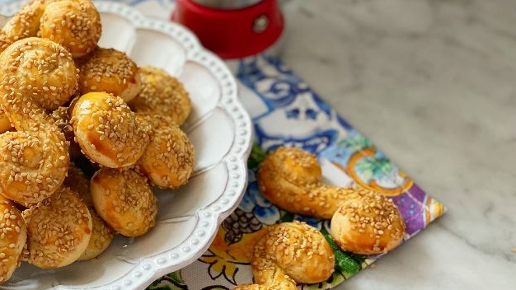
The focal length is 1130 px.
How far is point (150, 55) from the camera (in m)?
0.825
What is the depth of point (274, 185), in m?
0.766
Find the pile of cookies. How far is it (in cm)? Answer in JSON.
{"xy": [29, 140], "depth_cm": 67.0}
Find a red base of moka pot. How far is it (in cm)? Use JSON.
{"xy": [232, 24], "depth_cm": 85.3}
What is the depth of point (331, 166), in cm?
79.8
